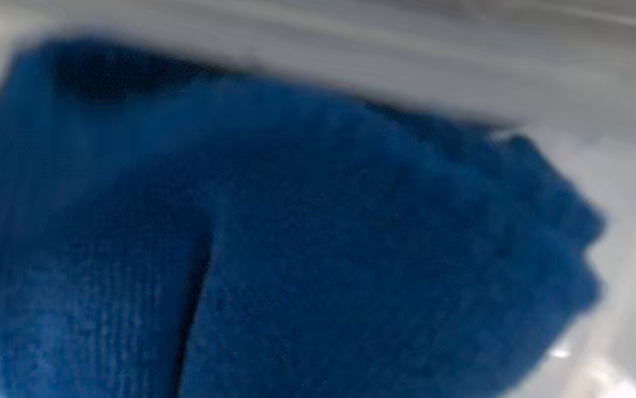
Question: Which one is more distant from the lens: point [538, 386] or point [464, 22]? Reply in plain English.
Answer: Point [538, 386] is further.

Question: Range to point [624, 168] (centimetres)? Reply in plain English.
Answer: It's roughly 15.3 cm from the lens.

Question: What's the depth of point [571, 388] in this frame (centimetres)? Reply in plain English.
Answer: Looks like 17.7 cm.

Question: What's the distance to point [629, 362] from the camera position (centimetres)? Reply in plain English.
Answer: Its depth is about 17.5 cm.

Question: What's the depth of point [589, 63] in this frame (centimetres)? Reply in plain English.
Answer: That's 14.1 cm.

Question: What is the direct line distance between point [571, 388] and point [624, 168] (centimetres)? Reply in plain English.
Answer: About 6.0 cm.

Question: Calculate the distance from point [464, 22] to point [589, 63]. I need it in centimetres. Reply in plain English.
Answer: Close to 2.9 cm.

